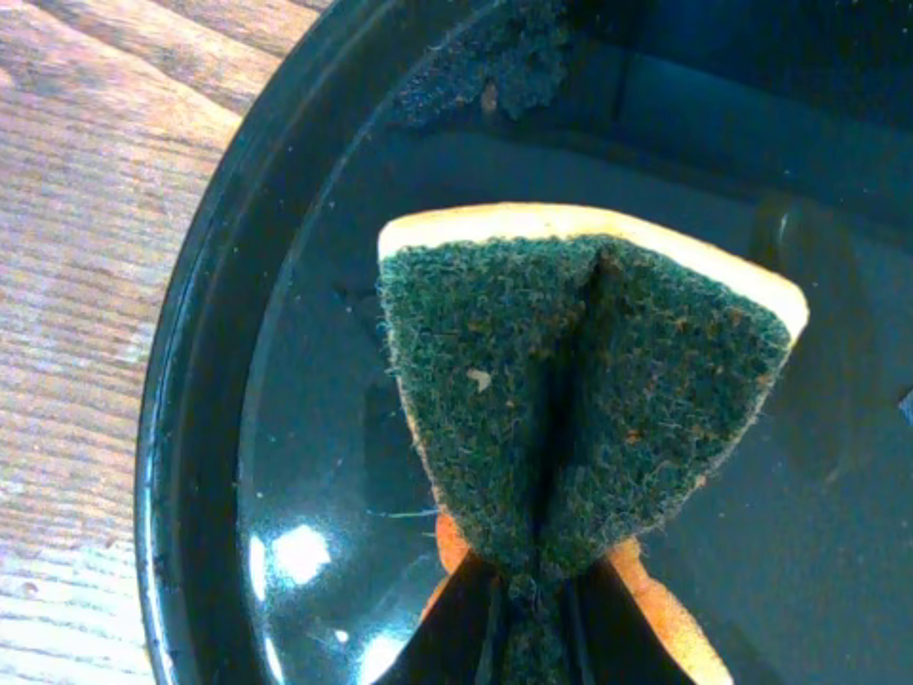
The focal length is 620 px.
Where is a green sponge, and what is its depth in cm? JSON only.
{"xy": [594, 335], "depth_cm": 7.7}
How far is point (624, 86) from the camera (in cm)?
16.5
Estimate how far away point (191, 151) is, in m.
0.155
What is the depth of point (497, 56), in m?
0.159
